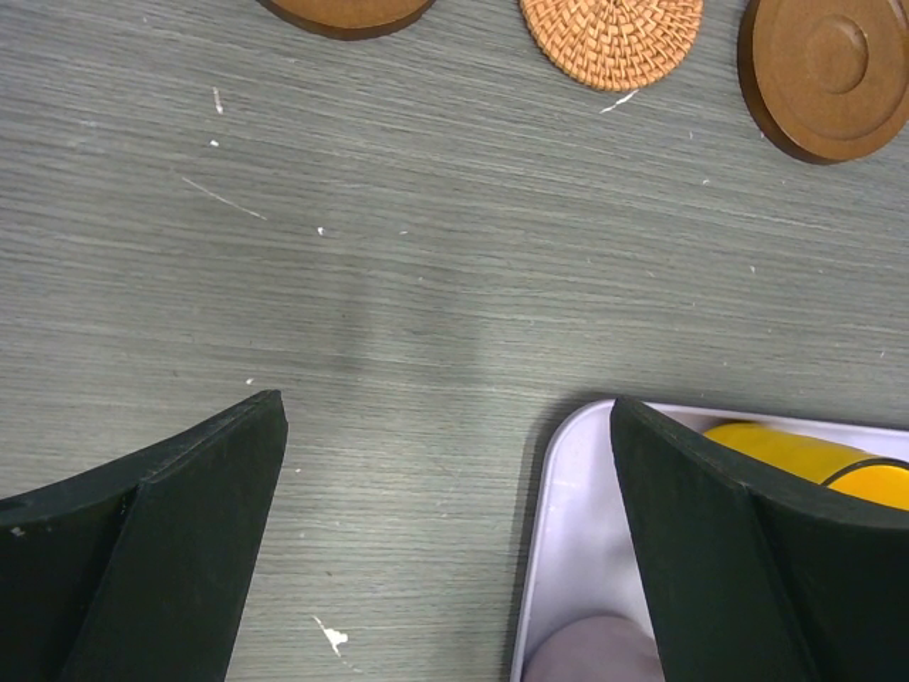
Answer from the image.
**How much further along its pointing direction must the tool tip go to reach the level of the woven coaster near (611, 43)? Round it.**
about 20 cm

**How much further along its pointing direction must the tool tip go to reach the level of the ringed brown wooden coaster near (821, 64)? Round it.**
about 21 cm

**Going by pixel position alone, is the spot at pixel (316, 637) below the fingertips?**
yes

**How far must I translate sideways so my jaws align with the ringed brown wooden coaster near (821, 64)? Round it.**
19 cm to the right

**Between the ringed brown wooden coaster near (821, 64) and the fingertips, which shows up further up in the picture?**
the ringed brown wooden coaster near (821, 64)

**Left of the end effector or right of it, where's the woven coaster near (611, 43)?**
right

